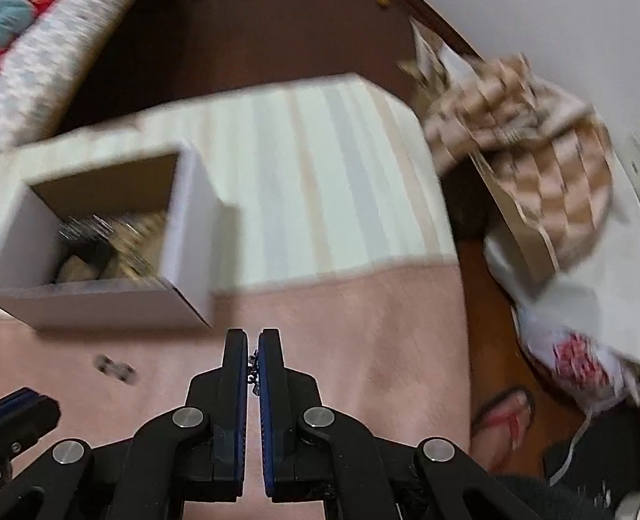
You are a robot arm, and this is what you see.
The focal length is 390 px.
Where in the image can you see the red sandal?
(505, 420)
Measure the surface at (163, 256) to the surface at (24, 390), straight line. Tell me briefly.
My estimate is 17.1 cm.
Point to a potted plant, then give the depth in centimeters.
No potted plant in view, so I can't say.
